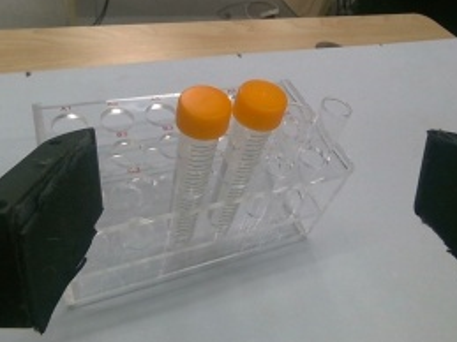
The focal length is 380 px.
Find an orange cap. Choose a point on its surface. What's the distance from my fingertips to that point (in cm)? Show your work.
Where the fingertips would meet: at (250, 168), depth ~ 11.4 cm
Orange cap: at (203, 104), depth ~ 14.4 cm
Forward = object depth - fingertip depth = 14.4 - 11.4 = 3.0 cm
Right of the fingertips ~ -1.5 cm
Down from the fingertips ~ -2.2 cm
Straight-line distance = sqrt(forward**2 + right**2 + down**2) = sqrt(3.0**2 + (-1.5)**2 + (-2.2)**2) = 4.0 cm
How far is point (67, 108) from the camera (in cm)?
20.1
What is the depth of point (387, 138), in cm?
34.9
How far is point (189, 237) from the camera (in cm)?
20.9
